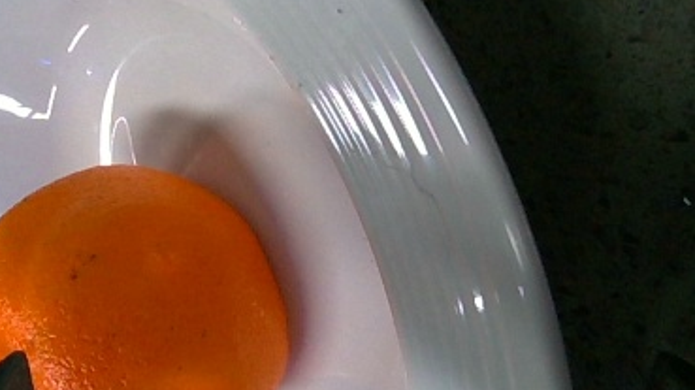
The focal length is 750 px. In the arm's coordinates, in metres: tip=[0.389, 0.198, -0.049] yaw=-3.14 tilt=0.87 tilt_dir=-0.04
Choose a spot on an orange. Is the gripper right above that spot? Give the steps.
Orange: pixel (134, 287)
Where the gripper would land: (392, 330)
Gap right in the picture ≈ -0.052 m
Gap up in the picture ≈ -0.015 m (measured parallel to the ground, though from here the point appears above the landing spot)
Picture right, in the arm's axes = (cos(yaw), sin(yaw)) = (cos(-3.14), sin(-3.14)) = (-1.000, -0.002)
Picture up, in the arm's axes = (-sin(yaw), cos(yaw)) = (0.002, -1.000)
Move = gap right × picture right + gap up × picture up = -0.052 × (-1.000, -0.002) + (-0.015) × (0.002, -1.000) = (0.052, 0.015) m
New position = tip + move = (0.389, 0.198) + (0.052, 0.015) = (0.441, 0.213) m
Distance to move = √(0.052² + 0.015²) = 0.054 m
Lined up (within 0.02 m)? 0.054 ≥ 0.02, so no
